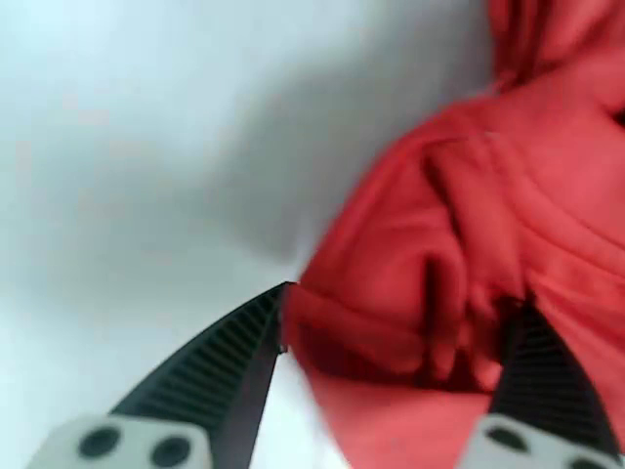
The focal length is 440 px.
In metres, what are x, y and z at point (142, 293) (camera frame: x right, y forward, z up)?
(-0.060, 0.146, -0.019)

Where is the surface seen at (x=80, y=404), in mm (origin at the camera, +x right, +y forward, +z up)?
(-84, 154, -59)

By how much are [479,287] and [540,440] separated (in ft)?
0.17

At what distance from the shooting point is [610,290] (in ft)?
0.41

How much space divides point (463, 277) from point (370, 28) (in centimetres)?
7.8

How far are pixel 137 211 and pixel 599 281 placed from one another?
13.9cm

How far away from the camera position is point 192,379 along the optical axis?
91mm

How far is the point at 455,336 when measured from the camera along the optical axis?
12.3cm

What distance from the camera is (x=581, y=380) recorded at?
9.1 cm

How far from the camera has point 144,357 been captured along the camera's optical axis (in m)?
0.15

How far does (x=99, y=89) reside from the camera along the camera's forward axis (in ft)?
0.43

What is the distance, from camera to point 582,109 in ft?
0.39

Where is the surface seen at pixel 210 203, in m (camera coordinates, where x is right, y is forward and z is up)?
(-0.036, 0.141, 0.010)

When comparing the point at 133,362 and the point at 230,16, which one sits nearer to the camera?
the point at 230,16

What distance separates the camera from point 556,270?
0.12m

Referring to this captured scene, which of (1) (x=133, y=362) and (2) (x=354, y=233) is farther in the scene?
(1) (x=133, y=362)

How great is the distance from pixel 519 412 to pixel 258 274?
89 mm

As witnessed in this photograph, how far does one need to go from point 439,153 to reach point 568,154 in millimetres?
34

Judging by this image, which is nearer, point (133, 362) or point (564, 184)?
point (564, 184)

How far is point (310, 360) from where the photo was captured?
0.12m

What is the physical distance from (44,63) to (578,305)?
0.17 meters
